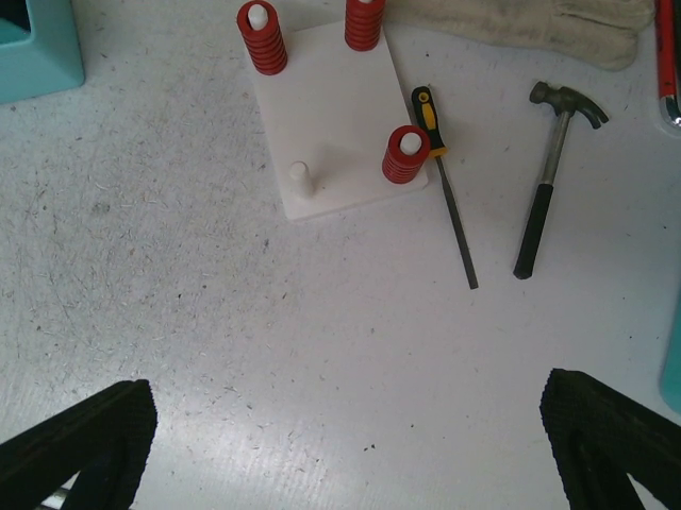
Q1. Does point (132, 289) lie beyond 60 centimetres of the camera? Format: JSON
A1. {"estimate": false}

Q2. How far away from the viewer does point (29, 48) sit, in cm? Format: JSON
A2. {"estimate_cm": 30.7}

Q3. Report the depth value at point (511, 63). Measure in cm. Format: JSON
A3. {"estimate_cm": 36.5}

Q4. Judge whether point (569, 30) lies more than 10 centimetres away from the camera. Format: JSON
A4. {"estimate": true}

Q5. For this image, determine the depth of point (234, 102). Measure in cm. Format: JSON
A5. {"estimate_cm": 35.9}

Q6. Tell me how far it is between point (569, 30) and point (197, 274). Measure in cm. Format: JSON
A6. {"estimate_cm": 37.6}

Q7. Camera distance of point (112, 61), in cm? Format: JSON
A7. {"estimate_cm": 36.3}

Q8. please estimate depth for point (197, 274)
Measure in cm. Format: JSON
A8. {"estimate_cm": 34.3}

